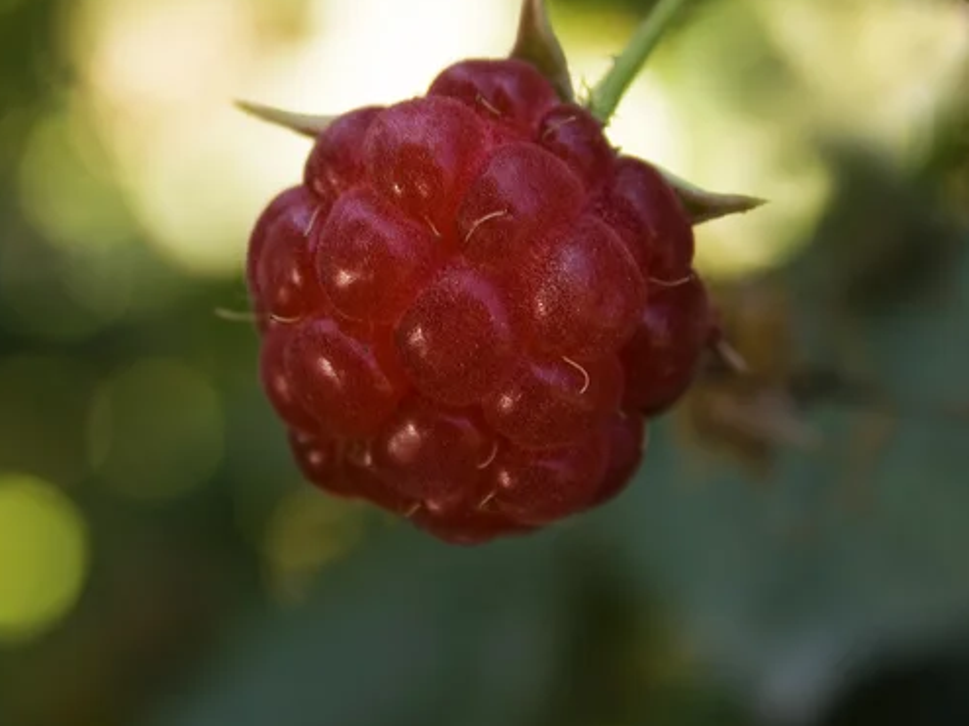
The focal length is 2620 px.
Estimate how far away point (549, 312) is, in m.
0.090
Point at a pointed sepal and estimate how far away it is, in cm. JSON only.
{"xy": [541, 28], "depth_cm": 9.5}
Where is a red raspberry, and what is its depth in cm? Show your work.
Location: (474, 306)
Edge pixels: (459, 541), (494, 63)
Size in pixels = sqrt((494 - 459)^2 + (541 - 63)^2) = 479 px
True size: about 1.7 cm
Distance from the camera = focal length * true size / size in pixels = 2620 * 1.7 / 479 = 9.3 cm
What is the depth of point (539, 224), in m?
0.090
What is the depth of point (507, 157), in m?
0.091
